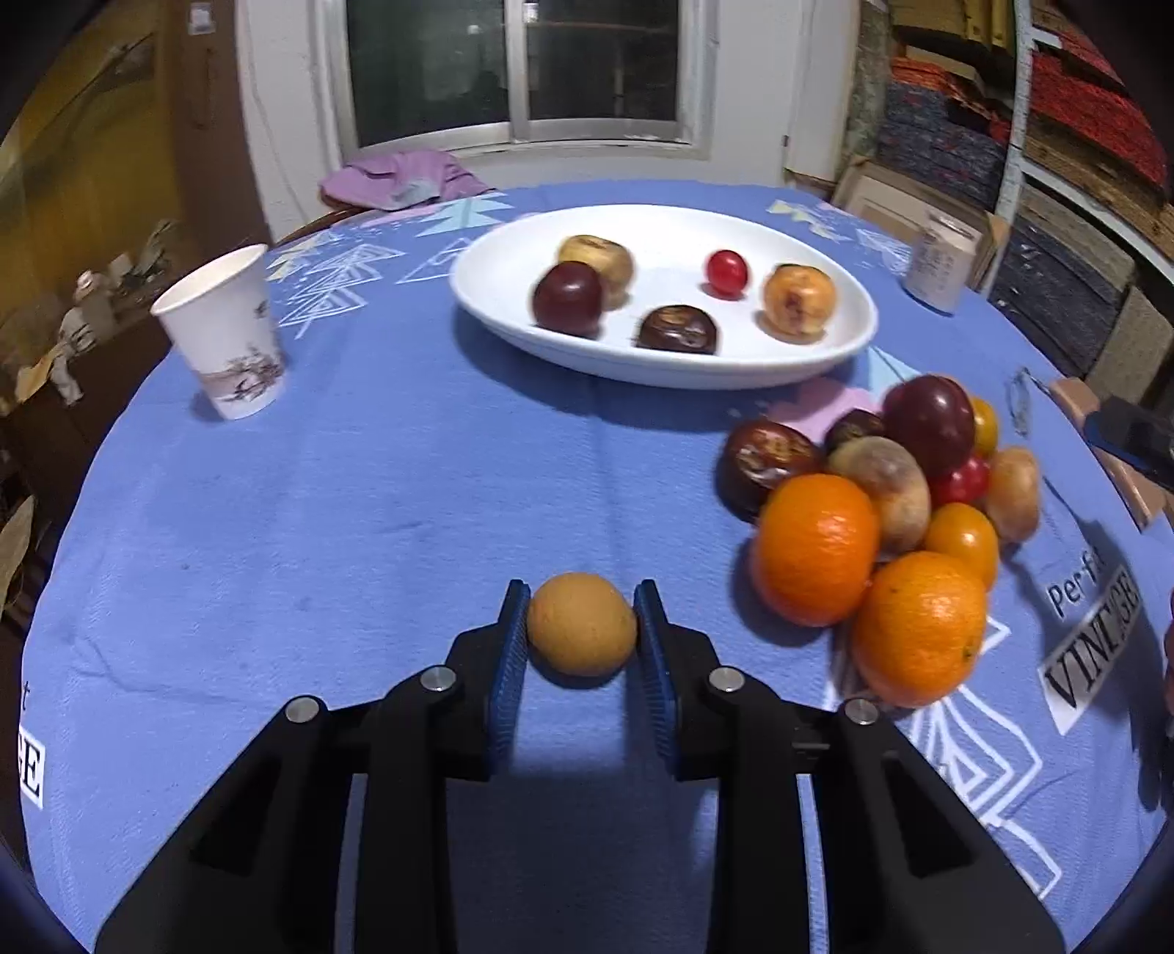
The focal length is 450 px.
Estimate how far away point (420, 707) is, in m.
0.068
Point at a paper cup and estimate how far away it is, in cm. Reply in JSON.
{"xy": [213, 312], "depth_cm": 15.5}
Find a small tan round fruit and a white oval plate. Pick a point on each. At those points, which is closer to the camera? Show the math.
Small tan round fruit: pixel (580, 624), depth ~ 10.2 cm
White oval plate: pixel (670, 243), depth ~ 31.9 cm
Depths: 10.2 < 31.9
Closer: small tan round fruit
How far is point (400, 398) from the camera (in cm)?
20.6
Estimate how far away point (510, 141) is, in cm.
109.1
